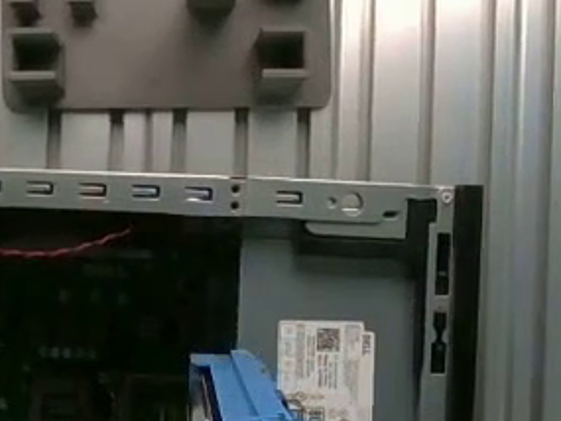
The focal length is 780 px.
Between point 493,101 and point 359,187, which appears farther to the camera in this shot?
point 493,101

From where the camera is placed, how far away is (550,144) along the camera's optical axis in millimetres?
527

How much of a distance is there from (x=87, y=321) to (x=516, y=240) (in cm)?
27.9

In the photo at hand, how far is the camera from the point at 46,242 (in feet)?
1.073

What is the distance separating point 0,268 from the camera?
46.0cm

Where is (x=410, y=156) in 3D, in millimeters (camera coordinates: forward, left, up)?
(514, -82, 34)

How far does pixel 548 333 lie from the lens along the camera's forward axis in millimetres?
519

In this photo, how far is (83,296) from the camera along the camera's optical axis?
46.5 centimetres

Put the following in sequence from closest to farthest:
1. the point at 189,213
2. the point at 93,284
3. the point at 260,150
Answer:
the point at 189,213 < the point at 93,284 < the point at 260,150

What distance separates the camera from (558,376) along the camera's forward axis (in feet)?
1.702

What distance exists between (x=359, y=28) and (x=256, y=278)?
23.6 cm

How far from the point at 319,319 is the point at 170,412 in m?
0.166

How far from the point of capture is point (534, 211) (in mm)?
523

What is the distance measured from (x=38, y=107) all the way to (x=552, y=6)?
33.8 centimetres

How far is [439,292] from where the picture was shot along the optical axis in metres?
0.343

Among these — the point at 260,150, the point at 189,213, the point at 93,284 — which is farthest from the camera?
the point at 260,150

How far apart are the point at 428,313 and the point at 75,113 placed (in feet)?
0.870

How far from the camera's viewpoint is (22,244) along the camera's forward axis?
32.6 cm

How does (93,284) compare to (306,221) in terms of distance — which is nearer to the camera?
(306,221)

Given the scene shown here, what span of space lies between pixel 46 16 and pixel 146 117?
8.8 centimetres

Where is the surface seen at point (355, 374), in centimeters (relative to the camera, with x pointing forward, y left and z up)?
(34.3, -3.2, -7.2)

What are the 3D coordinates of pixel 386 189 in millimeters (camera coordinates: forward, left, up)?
(335, -44, 8)

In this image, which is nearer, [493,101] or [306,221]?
[306,221]
